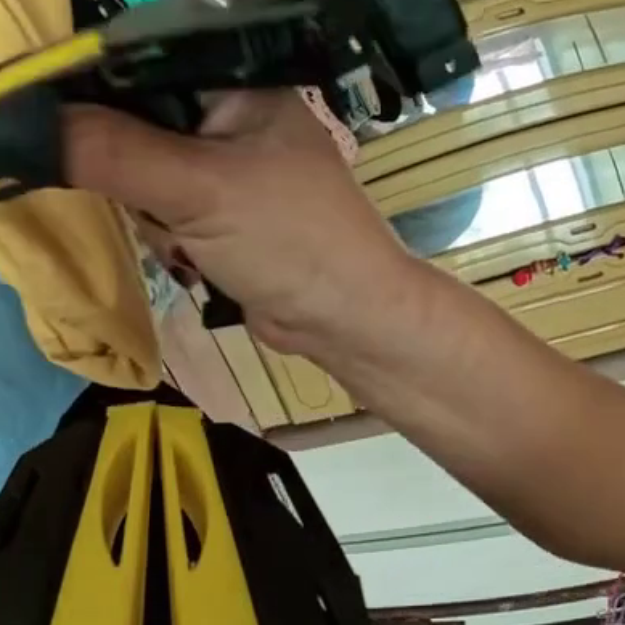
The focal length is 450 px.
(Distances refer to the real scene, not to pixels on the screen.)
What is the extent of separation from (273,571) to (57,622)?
0.039 metres

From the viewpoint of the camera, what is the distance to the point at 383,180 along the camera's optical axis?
4.262 feet

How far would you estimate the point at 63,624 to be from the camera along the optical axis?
1.97 inches

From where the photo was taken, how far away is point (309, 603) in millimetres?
67

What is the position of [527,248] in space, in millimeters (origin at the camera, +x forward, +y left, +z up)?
(1293, -624, 203)

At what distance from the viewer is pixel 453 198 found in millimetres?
1313

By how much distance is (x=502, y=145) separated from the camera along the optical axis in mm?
1207

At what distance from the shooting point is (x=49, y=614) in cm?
5.1

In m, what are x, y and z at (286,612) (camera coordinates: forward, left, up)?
(0.065, 0.001, -0.049)

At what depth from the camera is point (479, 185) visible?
1271mm

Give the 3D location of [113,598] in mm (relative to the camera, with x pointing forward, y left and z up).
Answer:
(58, 30, -46)

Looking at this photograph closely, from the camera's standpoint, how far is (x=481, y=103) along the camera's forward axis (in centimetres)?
117.3

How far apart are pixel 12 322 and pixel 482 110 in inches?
49.98

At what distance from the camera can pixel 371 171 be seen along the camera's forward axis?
4.217 feet
